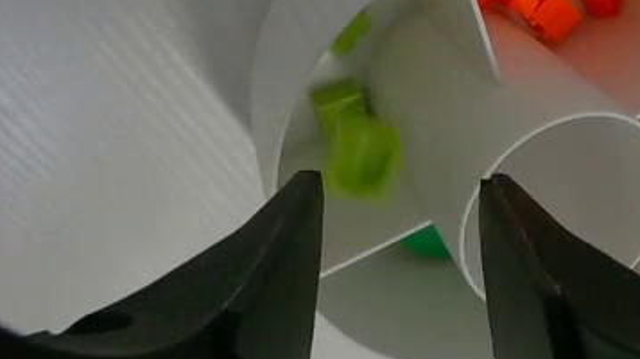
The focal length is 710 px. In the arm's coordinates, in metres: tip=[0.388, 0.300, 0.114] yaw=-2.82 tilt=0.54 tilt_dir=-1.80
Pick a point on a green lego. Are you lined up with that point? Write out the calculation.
Green lego: pixel (366, 155)
Spot straight below the gripper: (298, 9)
Error right in the image ~ 0.009 m
Error up in the image ~ -0.028 m
Image right, in the arm's axes = (cos(yaw), sin(yaw)) = (cos(-2.82), sin(-2.82)) = (-0.949, -0.316)
Image up, in the arm's axes = (-sin(yaw), cos(yaw)) = (0.316, -0.949)
Move = error right * image right + error up * image up = 0.009 * (-0.949, -0.316) + (-0.028) * (0.316, -0.949) = (-0.017, 0.024) m
Goal = tip + move = (0.388, 0.300) + (-0.017, 0.024) = (0.371, 0.324) m
Distance to move = sqrt((-0.017)**2 + 0.024**2) = 0.029 m
Lined up (within 0.02 m)? 0.029 >= 0.02, so no
